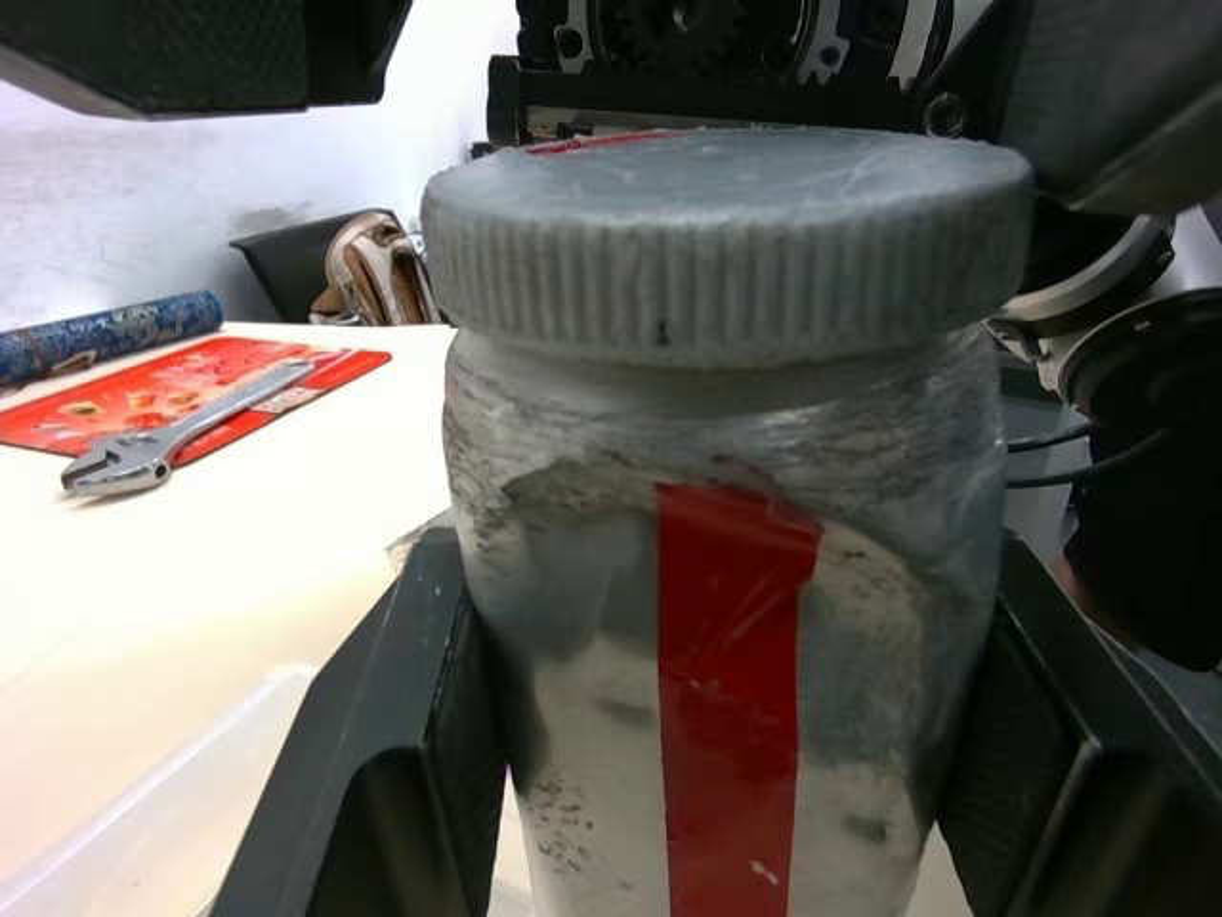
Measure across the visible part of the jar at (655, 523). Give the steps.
Actual size ≈ 4.6 cm
Edge pixels: (457, 523), (999, 523)
Apparent size = 999 − 457 = 542 px
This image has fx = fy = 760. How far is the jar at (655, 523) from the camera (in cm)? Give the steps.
Distance = focal length × actual size ÷ apparent size = 760 × 4.6 ÷ 542 = 6.5 cm
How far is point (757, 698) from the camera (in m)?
0.062
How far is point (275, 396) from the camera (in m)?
0.650
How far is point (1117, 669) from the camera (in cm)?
6.1
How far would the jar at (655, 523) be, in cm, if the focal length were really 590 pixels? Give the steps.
Distance = focal length × actual size ÷ apparent size = 590 × 4.6 ÷ 542 = 5.0 cm
